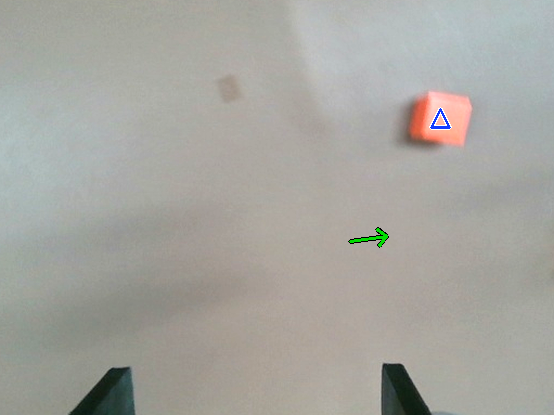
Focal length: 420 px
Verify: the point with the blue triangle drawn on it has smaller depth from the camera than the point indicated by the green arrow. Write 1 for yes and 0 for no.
1
